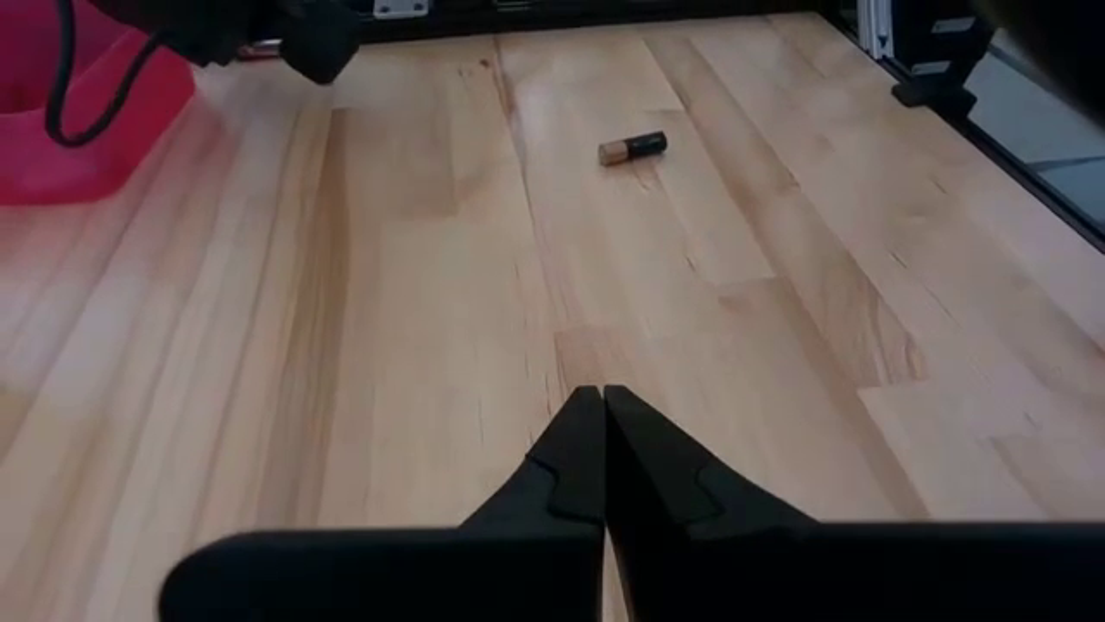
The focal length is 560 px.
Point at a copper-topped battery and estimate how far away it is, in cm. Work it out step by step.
Pixel: (643, 145)
Endpoints: (600, 156), (665, 140)
Span in pixels = sqrt((665 - 600)**2 + (156 - 140)**2) = 67 px
Real span ~ 4.9 cm
Distance from the camera = focal length * real span / span in pixels = 560 * 4.9 / 67 = 41.0 cm
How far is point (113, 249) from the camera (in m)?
0.34
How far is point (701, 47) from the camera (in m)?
0.52
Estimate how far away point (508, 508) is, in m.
0.06
